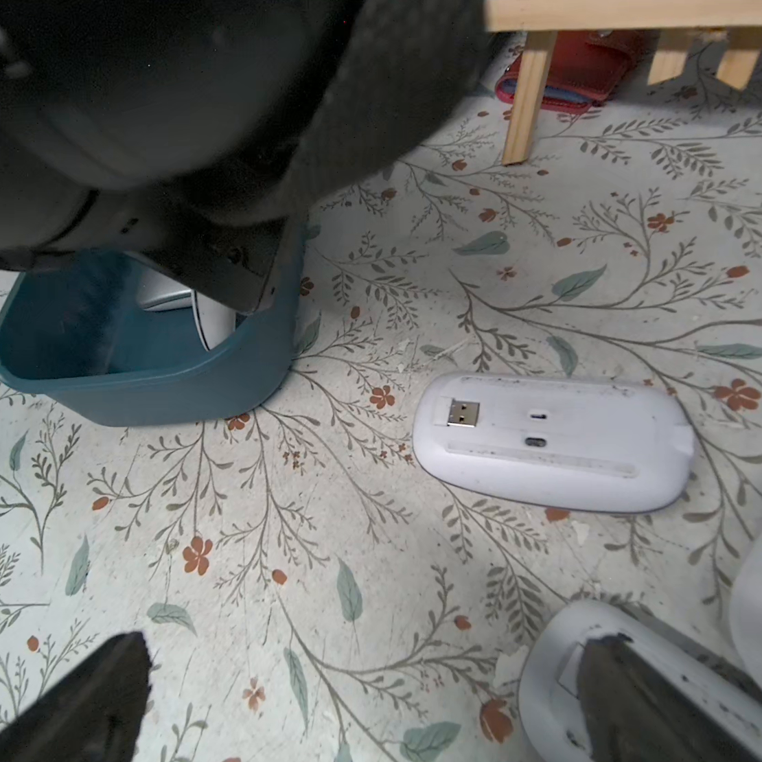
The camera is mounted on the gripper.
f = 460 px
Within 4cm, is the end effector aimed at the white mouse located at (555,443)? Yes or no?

no

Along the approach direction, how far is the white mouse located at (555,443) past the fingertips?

100mm

